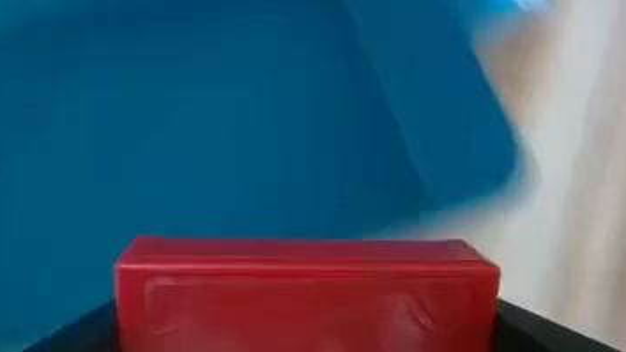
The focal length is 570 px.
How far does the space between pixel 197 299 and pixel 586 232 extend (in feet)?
0.886

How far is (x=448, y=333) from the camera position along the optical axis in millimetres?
92

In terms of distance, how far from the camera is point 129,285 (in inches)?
3.39

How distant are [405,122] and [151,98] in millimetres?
129

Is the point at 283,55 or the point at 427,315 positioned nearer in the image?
the point at 427,315

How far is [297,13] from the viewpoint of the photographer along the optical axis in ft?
1.032

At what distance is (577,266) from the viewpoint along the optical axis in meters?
0.299

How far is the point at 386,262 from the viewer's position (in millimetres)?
91

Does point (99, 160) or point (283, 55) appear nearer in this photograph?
point (99, 160)

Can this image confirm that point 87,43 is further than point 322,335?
Yes

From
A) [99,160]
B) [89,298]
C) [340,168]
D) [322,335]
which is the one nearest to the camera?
[322,335]

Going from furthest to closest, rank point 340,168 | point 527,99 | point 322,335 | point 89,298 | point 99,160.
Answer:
point 527,99 > point 340,168 > point 99,160 > point 89,298 > point 322,335

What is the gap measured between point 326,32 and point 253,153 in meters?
0.079

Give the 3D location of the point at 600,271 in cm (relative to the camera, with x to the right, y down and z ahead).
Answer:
(14.4, 4.9, 30.1)

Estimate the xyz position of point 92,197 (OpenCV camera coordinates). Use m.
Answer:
(-0.105, 0.010, 0.263)

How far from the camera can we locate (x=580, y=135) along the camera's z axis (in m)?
0.324

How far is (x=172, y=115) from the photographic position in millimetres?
283

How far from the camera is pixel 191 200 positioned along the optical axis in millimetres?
271

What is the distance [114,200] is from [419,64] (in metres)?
0.157

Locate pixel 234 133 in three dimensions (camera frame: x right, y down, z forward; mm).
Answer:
(-40, -21, 286)

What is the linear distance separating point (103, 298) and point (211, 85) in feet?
0.387

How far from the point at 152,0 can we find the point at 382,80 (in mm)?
127

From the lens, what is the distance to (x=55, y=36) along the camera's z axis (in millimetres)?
284
